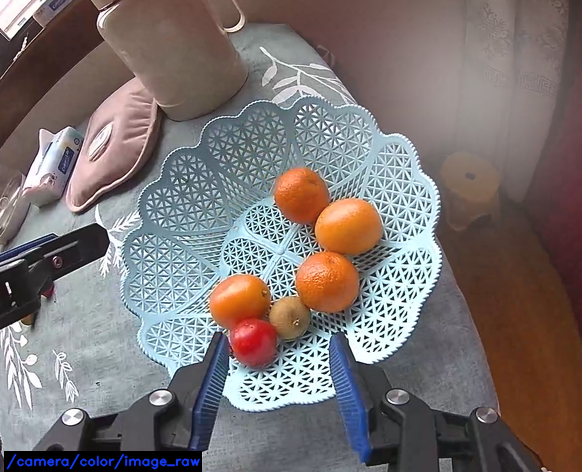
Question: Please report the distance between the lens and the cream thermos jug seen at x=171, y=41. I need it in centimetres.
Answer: 25.7 centimeters

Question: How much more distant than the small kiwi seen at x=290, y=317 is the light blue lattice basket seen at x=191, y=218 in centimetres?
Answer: 6.4 centimeters

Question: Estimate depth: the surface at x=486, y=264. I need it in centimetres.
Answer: 80.8 centimeters

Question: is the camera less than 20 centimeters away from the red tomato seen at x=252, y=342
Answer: yes

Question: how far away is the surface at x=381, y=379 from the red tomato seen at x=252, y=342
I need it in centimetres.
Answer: 9.7 centimeters

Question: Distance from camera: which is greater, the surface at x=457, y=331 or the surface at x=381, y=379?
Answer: the surface at x=457, y=331

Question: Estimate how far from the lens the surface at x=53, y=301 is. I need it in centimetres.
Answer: 29.8 centimeters

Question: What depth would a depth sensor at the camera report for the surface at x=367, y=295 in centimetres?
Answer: 18.6 centimeters

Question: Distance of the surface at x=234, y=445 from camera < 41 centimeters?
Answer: yes

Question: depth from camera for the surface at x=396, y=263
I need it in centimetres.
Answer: 17.8 centimeters

